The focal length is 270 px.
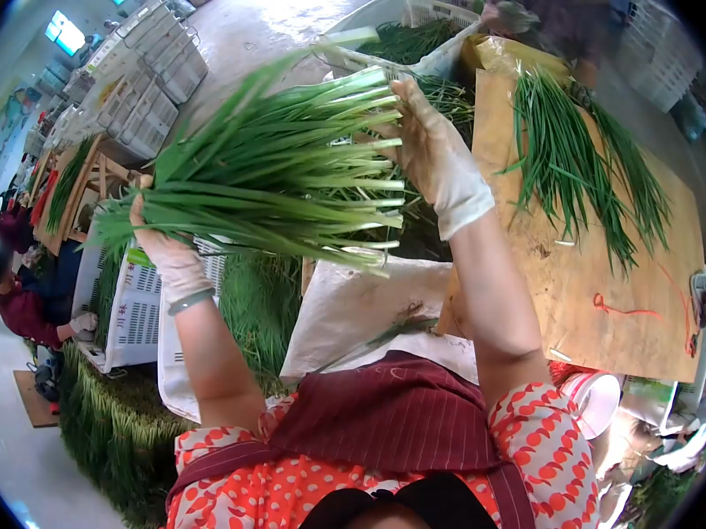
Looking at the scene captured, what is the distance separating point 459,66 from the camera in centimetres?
95.1

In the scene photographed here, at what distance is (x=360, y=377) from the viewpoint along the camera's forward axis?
27.3cm

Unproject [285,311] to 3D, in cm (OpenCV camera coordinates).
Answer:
(-19.4, 13.6, 75.7)

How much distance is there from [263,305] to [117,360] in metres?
0.64

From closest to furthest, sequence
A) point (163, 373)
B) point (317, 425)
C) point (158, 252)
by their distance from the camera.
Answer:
1. point (317, 425)
2. point (158, 252)
3. point (163, 373)

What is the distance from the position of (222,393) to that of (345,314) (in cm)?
23.3

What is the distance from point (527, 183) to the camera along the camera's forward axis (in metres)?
0.39

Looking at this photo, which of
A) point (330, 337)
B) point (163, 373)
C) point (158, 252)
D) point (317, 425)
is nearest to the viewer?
point (317, 425)

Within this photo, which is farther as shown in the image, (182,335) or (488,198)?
(182,335)

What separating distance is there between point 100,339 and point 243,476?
1.20m

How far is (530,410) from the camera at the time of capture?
6.50 inches

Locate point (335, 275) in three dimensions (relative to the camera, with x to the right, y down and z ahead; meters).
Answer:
(-0.029, 0.019, 0.463)

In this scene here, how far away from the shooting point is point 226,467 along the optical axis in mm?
162

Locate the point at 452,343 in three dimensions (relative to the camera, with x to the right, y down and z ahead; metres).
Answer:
(0.156, 0.123, 0.392)

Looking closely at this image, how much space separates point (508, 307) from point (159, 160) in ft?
1.32

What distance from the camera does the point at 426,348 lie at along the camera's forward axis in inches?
15.01

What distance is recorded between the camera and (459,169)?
20.8 cm

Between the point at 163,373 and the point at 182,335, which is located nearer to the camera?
the point at 182,335

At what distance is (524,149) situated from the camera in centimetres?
40.5

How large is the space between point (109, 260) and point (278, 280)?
0.82 metres

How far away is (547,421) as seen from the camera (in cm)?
15.3

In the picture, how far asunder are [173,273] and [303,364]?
24.9cm

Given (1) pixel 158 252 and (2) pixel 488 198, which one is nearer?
(2) pixel 488 198
